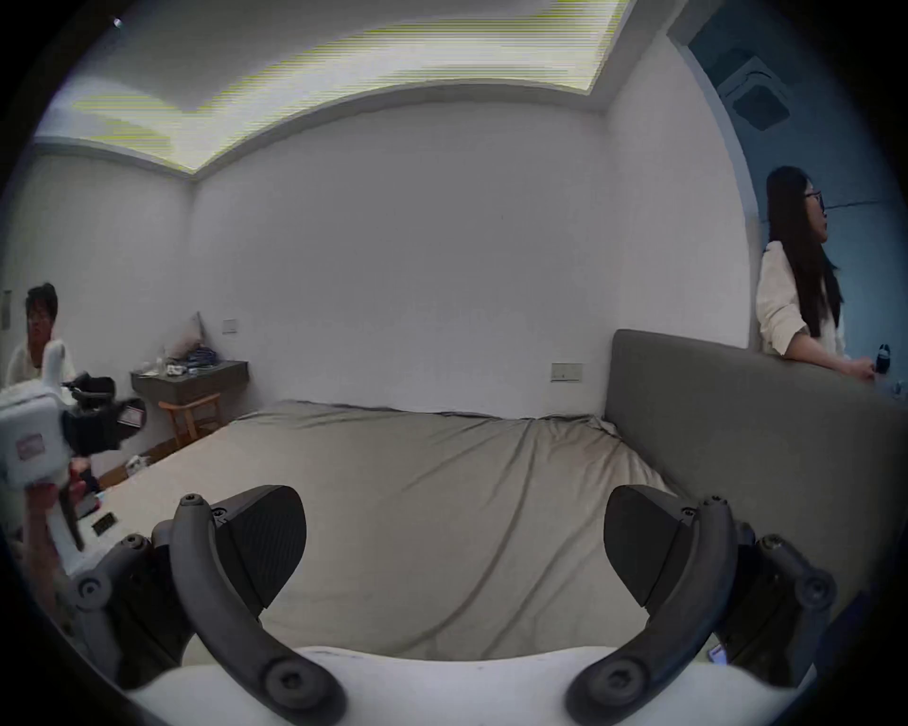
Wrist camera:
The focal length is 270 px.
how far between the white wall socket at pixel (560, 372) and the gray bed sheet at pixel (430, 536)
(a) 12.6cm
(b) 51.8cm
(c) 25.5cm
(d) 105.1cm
d
